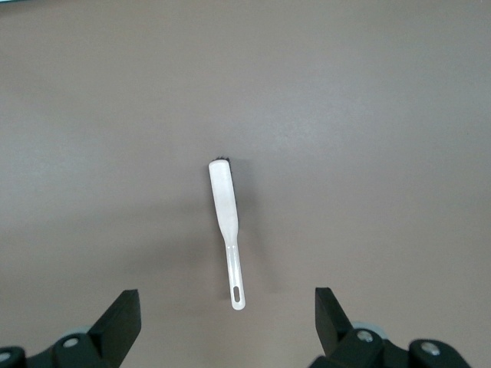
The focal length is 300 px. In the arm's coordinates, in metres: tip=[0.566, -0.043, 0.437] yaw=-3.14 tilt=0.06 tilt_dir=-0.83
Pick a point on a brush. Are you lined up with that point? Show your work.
Brush: at (220, 174)
Spot straight below the gripper: (248, 198)
Error right in the image ≈ -0.049 m
Error up in the image ≈ 0.052 m
Image right, in the arm's axes = (cos(yaw), sin(yaw)) = (cos(-3.14), sin(-3.14)) = (-1.000, -0.002)
Image up, in the arm's axes = (-sin(yaw), cos(yaw)) = (0.002, -1.000)
Move = error right × image right + error up × image up = -0.049 × (-1.000, -0.002) + 0.052 × (0.002, -1.000) = (0.049, -0.052) m
Goal = tip + move = (0.566, -0.043) + (0.049, -0.052) = (0.615, -0.095) m
Distance to move = √(0.049² + (-0.052)²) = 0.071 m
Lined up (within 0.02 m)? 0.071 ≥ 0.02, so no
